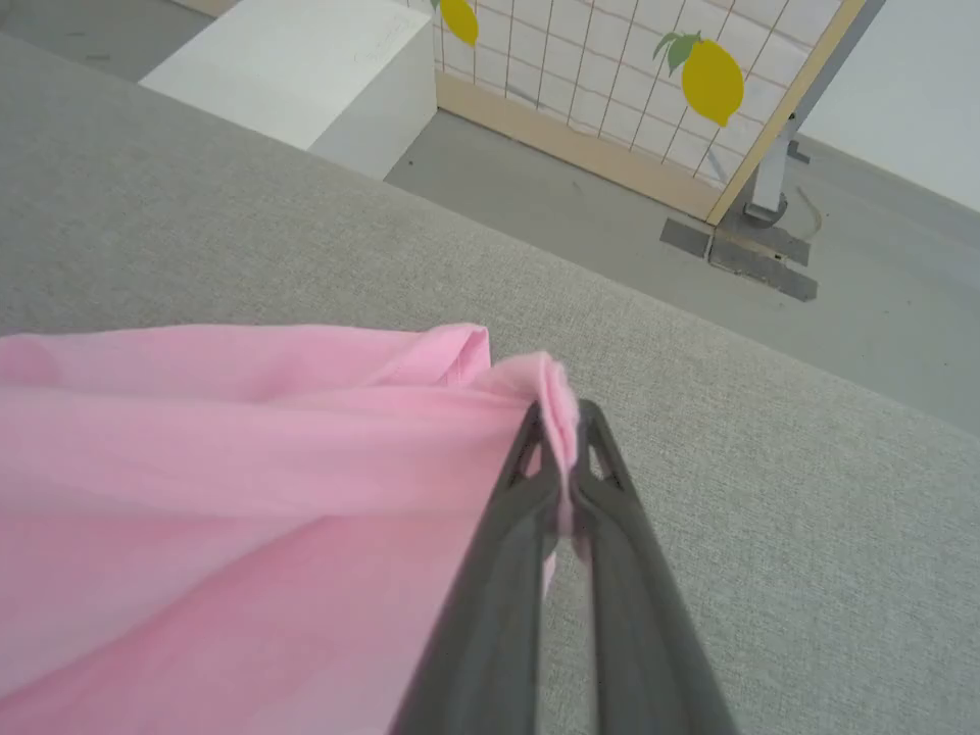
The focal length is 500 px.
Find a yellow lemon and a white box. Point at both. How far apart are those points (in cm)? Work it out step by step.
Yellow lemon: pixel (714, 78), depth: about 59.7 cm
White box: pixel (301, 62), depth: about 59.8 cm
Gap across the image: about 49.7 cm
Depth gap = 59.8 - 59.7 = 0.1 cm
Straight-line distance = sqrt(gap across the image^2 + depth gap^2) = sqrt(49.7^2 + 0.1^2) = 49.7 cm
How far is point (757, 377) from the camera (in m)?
0.264
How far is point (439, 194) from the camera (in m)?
0.740
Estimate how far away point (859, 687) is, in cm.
19.6
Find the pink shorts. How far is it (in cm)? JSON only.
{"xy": [200, 490], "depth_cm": 15.6}
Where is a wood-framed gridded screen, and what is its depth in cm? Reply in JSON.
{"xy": [608, 62], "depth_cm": 63.0}
